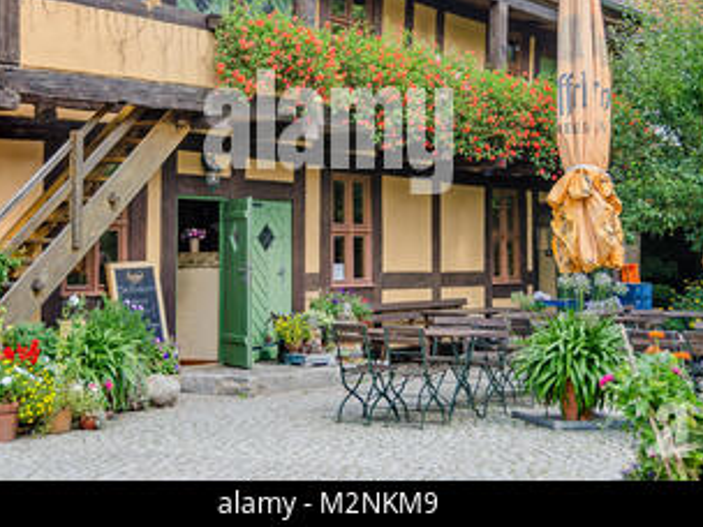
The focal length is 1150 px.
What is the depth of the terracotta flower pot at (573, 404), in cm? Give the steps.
Edges: (570, 382), (570, 421)
True size ~ 30.8 cm
Size in pixels = 421 - 382 = 39 px
Depth = focal length * true size / size in pixels = 1150 * 30.8 / 39 = 908.2 cm
